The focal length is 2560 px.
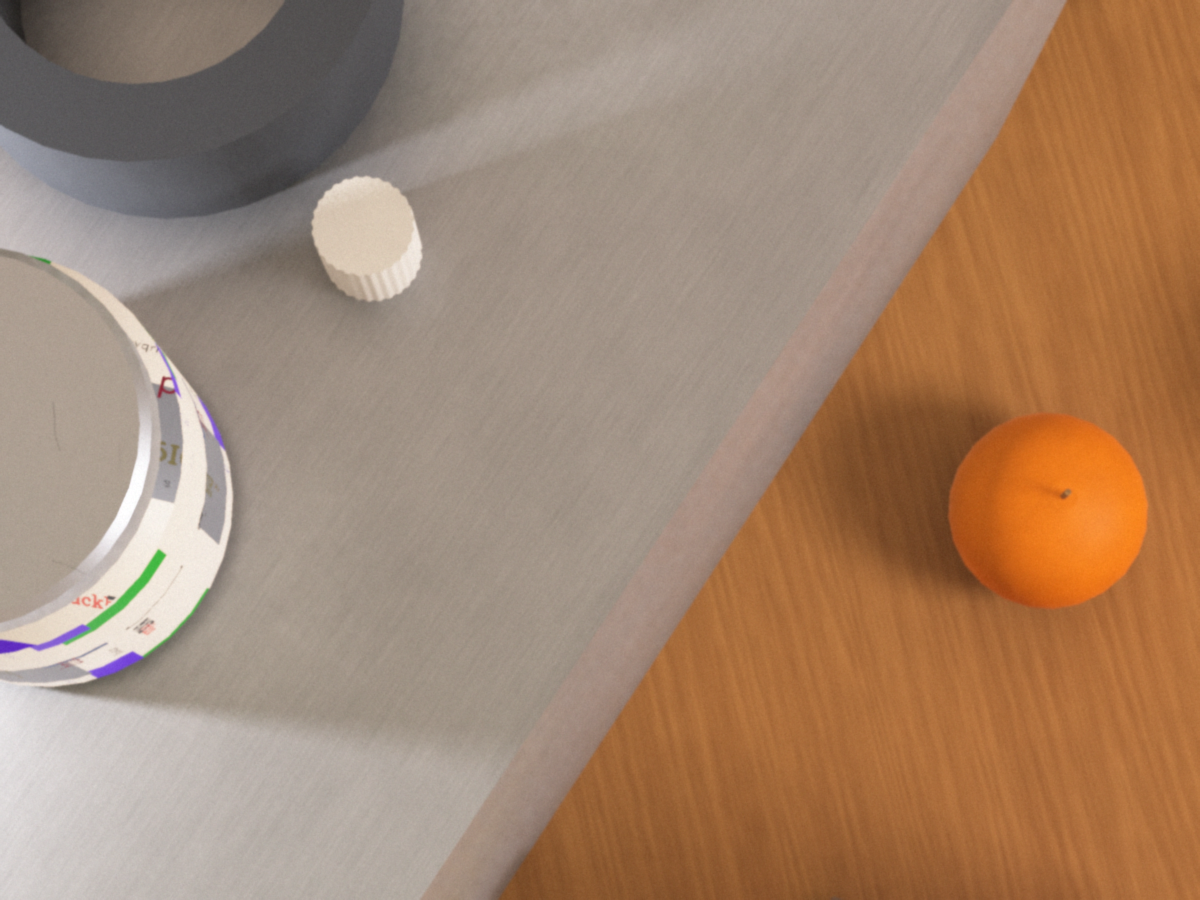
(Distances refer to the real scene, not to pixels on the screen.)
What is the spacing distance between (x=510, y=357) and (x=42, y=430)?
137 mm

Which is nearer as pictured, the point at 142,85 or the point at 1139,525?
the point at 142,85

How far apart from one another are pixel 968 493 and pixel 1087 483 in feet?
0.150

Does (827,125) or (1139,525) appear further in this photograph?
(1139,525)

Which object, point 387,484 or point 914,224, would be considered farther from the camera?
point 914,224

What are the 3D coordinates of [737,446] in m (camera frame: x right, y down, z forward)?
(0.036, -0.001, 0.677)

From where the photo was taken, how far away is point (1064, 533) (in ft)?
3.153

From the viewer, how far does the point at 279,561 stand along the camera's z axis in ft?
1.978

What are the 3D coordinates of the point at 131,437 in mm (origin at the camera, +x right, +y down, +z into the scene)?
(-93, -2, 509)

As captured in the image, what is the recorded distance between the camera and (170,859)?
1.939 feet

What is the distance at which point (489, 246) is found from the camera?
2.022ft

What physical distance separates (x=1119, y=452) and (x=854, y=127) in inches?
15.36

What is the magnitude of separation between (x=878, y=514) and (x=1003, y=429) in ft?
0.234

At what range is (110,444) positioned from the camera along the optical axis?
0.509 metres

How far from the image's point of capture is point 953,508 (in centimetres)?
99.0

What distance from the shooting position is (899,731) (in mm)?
1016

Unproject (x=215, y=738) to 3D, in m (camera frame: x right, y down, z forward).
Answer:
(-0.089, 0.067, 0.596)

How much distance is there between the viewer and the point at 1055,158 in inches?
41.64

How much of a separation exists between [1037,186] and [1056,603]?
0.600ft

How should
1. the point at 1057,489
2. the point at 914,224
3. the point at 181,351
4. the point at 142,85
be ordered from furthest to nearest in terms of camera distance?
the point at 1057,489 → the point at 914,224 → the point at 181,351 → the point at 142,85

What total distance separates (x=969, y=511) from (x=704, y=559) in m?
0.134

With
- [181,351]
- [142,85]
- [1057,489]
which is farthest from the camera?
[1057,489]

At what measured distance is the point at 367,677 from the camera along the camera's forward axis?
1.962 ft
